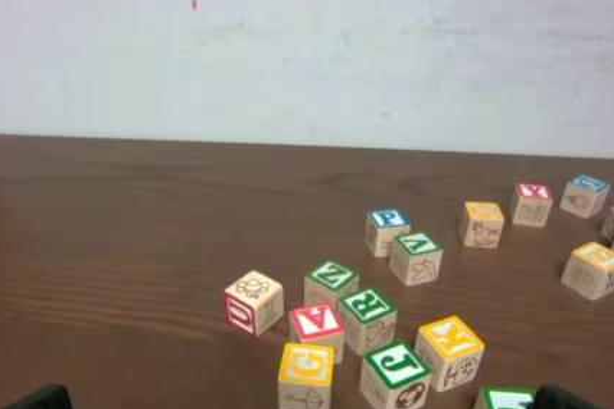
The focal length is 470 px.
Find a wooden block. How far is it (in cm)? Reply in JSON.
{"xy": [395, 370], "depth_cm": 26.8}
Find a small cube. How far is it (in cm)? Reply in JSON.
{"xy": [593, 271], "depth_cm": 34.9}
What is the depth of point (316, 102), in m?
0.576
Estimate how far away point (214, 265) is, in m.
0.398
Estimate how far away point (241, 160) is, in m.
0.571
